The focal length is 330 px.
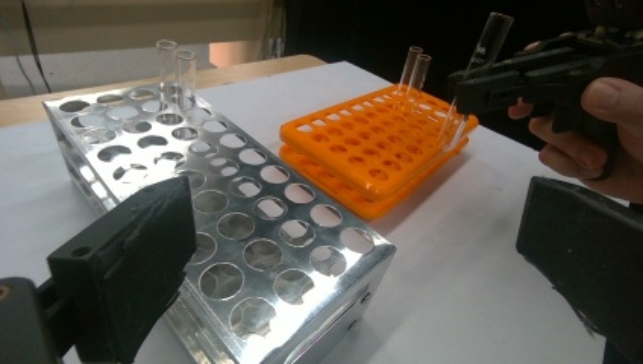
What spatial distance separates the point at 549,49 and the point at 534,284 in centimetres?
19.0

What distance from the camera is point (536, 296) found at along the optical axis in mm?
268

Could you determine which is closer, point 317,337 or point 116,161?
point 317,337

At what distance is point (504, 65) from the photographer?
0.765ft

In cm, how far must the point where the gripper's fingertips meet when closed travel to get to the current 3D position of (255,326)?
7.1

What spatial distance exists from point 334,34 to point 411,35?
37.0 cm

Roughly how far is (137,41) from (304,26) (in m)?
0.731

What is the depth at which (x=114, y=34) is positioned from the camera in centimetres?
135.0

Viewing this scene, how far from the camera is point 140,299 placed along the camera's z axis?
2.58 inches

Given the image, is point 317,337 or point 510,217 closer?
point 317,337

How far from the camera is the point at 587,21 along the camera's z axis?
0.842 m

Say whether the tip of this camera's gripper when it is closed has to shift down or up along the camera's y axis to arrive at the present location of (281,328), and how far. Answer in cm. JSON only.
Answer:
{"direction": "down", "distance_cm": 5.9}

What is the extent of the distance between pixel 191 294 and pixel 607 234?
0.141 metres

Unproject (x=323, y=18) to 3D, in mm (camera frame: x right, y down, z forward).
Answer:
(11, -692, 1391)

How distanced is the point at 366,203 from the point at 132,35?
1.540 metres

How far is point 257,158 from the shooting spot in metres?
0.227

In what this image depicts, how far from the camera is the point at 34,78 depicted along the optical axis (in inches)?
49.27

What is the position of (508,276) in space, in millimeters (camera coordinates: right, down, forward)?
(161, 81, 281)

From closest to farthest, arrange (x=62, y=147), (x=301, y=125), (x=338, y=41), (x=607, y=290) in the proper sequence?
(x=607, y=290), (x=62, y=147), (x=301, y=125), (x=338, y=41)

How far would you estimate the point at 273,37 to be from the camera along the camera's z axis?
175.5cm

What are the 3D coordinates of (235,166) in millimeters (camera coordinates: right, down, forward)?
(-55, -10, 214)

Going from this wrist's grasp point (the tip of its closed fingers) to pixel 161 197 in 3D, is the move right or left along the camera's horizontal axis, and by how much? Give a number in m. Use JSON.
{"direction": "left", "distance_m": 0.046}

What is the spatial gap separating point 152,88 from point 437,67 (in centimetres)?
108.8

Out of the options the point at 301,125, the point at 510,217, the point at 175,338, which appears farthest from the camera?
the point at 510,217

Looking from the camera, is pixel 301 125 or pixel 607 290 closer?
pixel 607 290

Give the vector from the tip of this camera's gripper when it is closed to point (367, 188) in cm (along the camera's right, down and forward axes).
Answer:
(2.8, 0.4, 15.8)

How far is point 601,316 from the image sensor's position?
0.227 ft
